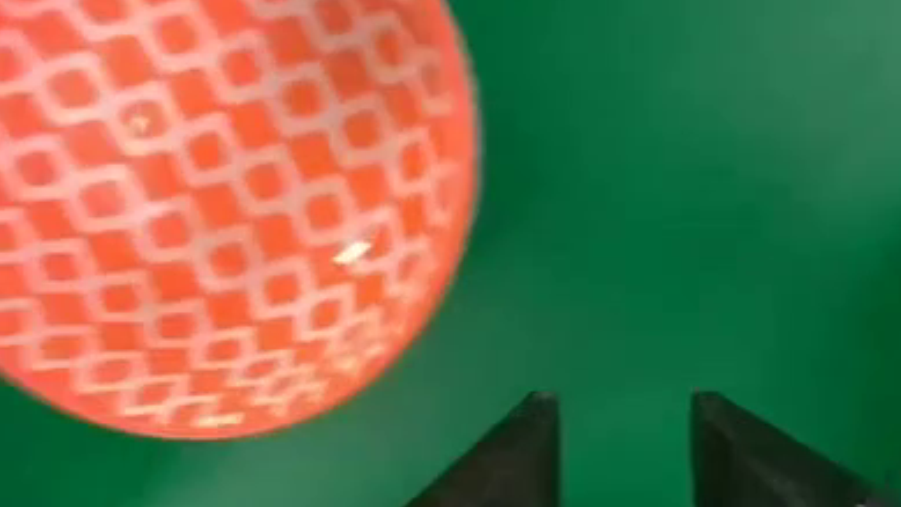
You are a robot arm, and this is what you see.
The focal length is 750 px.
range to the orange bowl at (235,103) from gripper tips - 11.8 cm
